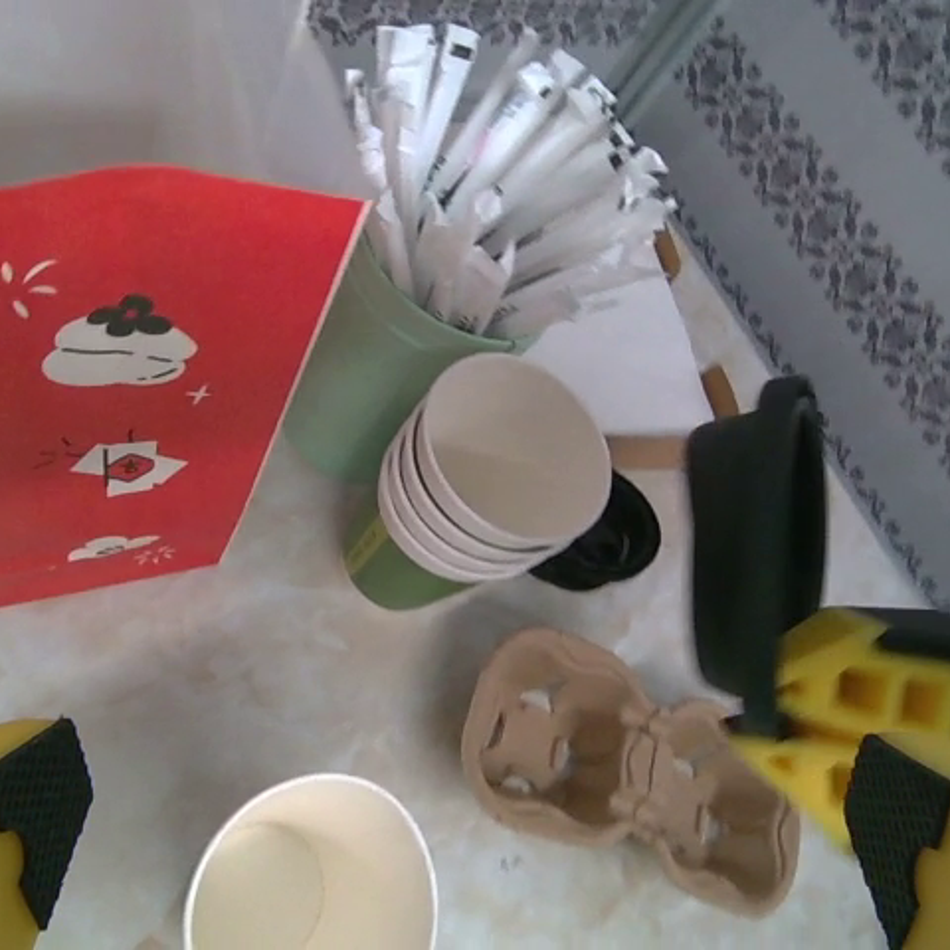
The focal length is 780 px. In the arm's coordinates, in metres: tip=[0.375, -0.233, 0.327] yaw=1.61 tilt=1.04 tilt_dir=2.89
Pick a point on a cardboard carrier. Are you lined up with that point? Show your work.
Cardboard carrier: at (634, 760)
Where the gripper would land if lowered straight down: (147, 870)
Gap right in the image ≈ 0.231 m
Gap up in the image ≈ 0.059 m
Image right, in the arm's axes = (cos(yaw), sin(yaw)) = (cos(1.61), sin(1.61)) = (-0.039, 0.999)
Image up, in the arm's axes = (-sin(yaw), cos(yaw)) = (-0.999, -0.039)
Move = gap right × image right + gap up × image up = 0.231 × (-0.039, 0.999) + 0.059 × (-0.999, -0.039) = (-0.068, 0.228) m
New position = tip + move = (0.375, -0.233) + (-0.068, 0.228) = (0.307, -0.005) m
Distance to move = √((-0.068)² + 0.228²) = 0.238 m
Lined up (within 0.02 m)? 0.238 ≥ 0.02, so no
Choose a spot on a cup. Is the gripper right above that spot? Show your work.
Cup: at (311, 879)
Where the gripper would land if lowered straight down: (147, 870)
Gap right in the image ≈ 0.074 m
Gap up in the image ≈ -0.001 m
Image right, in the arm's axes = (cos(yaw), sin(yaw)) = (cos(1.61), sin(1.61)) = (-0.039, 0.999)
Image up, in the arm's axes = (-sin(yaw), cos(yaw)) = (-0.999, -0.039)
Move = gap right × image right + gap up × image up = 0.074 × (-0.039, 0.999) + (-0.001) × (-0.999, -0.039) = (-0.002, 0.074) m
New position = tip + move = (0.375, -0.233) + (-0.002, 0.074) = (0.373, -0.159) m
Distance to move = √((-0.002)² + 0.074²) = 0.074 m
Lined up (within 0.02 m)? 0.074 ≥ 0.02, so no
